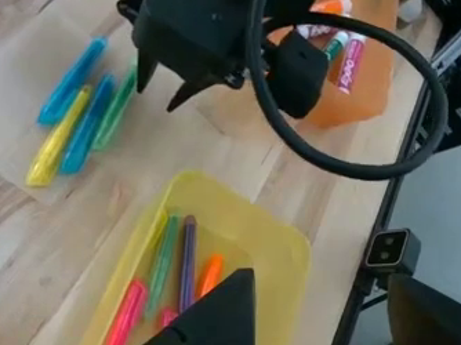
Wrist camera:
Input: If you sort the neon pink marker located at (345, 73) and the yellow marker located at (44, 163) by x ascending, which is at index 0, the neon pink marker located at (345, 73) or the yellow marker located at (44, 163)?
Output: the yellow marker
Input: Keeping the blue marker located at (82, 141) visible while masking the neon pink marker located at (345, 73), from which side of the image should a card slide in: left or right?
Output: right
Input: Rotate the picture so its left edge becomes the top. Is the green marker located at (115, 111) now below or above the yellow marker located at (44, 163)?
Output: below
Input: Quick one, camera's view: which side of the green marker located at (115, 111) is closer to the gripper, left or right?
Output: right
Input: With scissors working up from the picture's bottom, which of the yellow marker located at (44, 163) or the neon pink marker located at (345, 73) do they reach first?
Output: the yellow marker
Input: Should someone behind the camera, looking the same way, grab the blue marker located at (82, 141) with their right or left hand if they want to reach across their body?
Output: right
